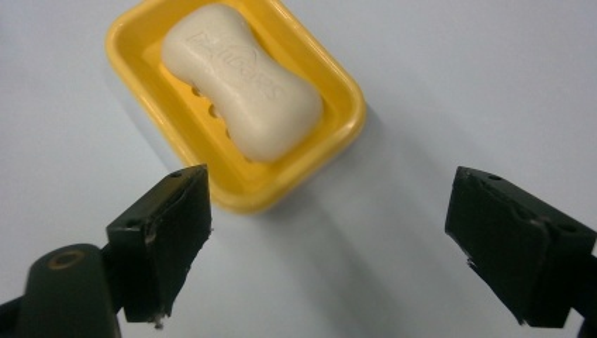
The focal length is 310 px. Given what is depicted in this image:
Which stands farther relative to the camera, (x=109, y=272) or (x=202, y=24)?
(x=202, y=24)

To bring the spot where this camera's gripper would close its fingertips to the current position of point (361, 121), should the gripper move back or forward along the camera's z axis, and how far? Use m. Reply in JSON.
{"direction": "forward", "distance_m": 0.039}

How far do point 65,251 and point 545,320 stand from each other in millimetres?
103

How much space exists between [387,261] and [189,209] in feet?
0.42

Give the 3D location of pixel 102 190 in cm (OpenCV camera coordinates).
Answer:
(-11.4, 1.3, 17.7)

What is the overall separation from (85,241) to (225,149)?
0.313ft

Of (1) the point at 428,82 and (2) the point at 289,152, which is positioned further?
(1) the point at 428,82

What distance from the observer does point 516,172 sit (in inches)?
7.24

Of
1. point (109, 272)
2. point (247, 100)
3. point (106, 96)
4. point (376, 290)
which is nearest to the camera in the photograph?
point (109, 272)

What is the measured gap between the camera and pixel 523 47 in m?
0.20

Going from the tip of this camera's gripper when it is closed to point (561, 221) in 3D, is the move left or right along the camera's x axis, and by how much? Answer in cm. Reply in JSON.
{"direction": "right", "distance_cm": 4.6}

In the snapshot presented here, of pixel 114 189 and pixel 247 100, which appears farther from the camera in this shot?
pixel 114 189

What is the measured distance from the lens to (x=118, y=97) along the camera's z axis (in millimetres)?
190

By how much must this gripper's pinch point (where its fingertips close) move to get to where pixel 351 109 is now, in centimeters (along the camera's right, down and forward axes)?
(1.8, -3.6, 4.0)

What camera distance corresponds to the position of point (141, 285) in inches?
2.55

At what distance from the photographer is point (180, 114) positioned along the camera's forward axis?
0.17m

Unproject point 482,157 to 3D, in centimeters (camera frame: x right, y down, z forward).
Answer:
(11.2, -0.7, 18.6)

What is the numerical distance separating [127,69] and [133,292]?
130 mm

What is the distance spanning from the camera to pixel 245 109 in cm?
14.5

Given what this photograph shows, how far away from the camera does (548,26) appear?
0.678 ft

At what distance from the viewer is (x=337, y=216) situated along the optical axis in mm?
176

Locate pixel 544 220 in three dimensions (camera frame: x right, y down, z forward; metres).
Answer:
(0.052, 0.011, 0.064)

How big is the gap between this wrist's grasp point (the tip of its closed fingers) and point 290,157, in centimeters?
4.5

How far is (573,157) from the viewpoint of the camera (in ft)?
0.61

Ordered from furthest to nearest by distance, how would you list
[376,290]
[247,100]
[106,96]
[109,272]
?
[106,96]
[376,290]
[247,100]
[109,272]

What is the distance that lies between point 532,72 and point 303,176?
0.569 ft

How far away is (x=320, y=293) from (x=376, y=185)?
0.07m
